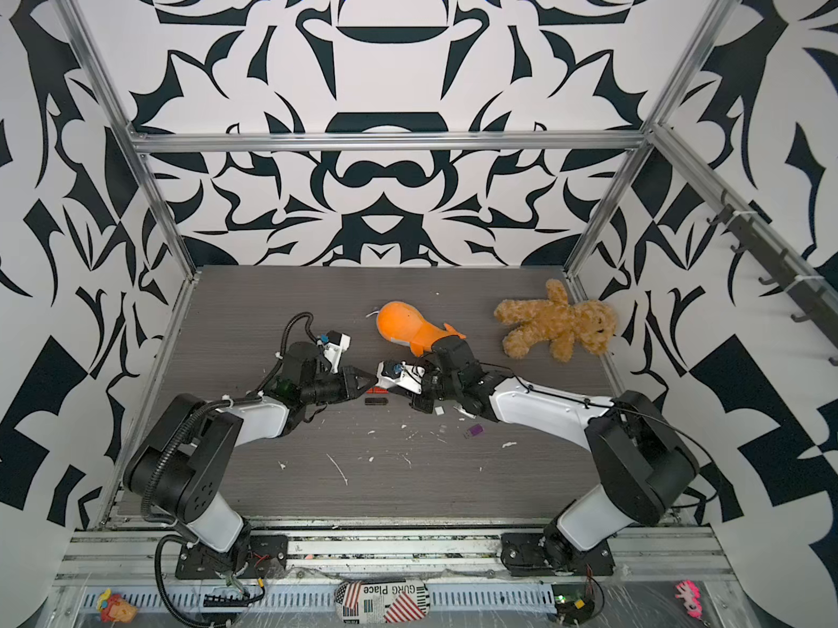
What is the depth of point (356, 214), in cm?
112.2
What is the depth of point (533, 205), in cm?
110.5
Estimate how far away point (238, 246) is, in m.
1.199
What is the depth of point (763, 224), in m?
0.673
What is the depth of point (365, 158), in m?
0.993
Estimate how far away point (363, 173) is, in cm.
102.5
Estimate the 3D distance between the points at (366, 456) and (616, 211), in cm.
90.5
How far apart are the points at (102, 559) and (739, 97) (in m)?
1.448
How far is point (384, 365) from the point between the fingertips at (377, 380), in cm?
11.4
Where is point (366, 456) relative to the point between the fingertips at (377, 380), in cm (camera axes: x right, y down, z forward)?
-2.3, 16.5, 0.3
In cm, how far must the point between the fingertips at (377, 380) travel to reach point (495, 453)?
30.3
